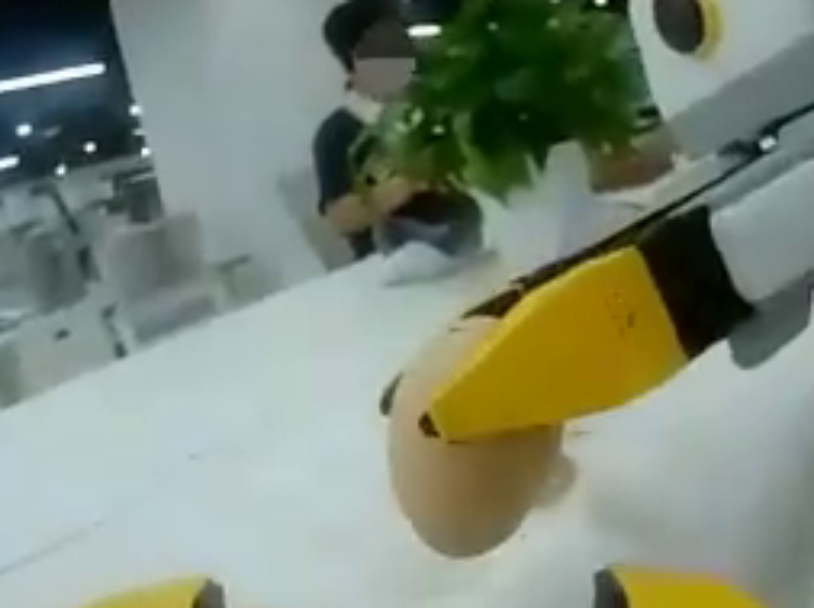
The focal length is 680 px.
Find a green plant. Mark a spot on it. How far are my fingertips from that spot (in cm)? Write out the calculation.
Where the fingertips would meet: at (381, 525), depth ≈ 12.4 cm
Green plant: at (529, 72), depth ≈ 70.8 cm
Ahead = object depth − fingertip depth = 70.8 − 12.4 = 58.4 cm
Right of the fingertips ≈ 14.8 cm
Down from the fingertips ≈ -25.6 cm
Distance = √(ahead² + right² + down²) = √(58.4² + 14.8² + (-25.6)²) = 65.5 cm
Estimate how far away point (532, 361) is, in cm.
12.5
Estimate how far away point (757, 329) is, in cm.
14.6
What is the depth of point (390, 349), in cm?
61.6
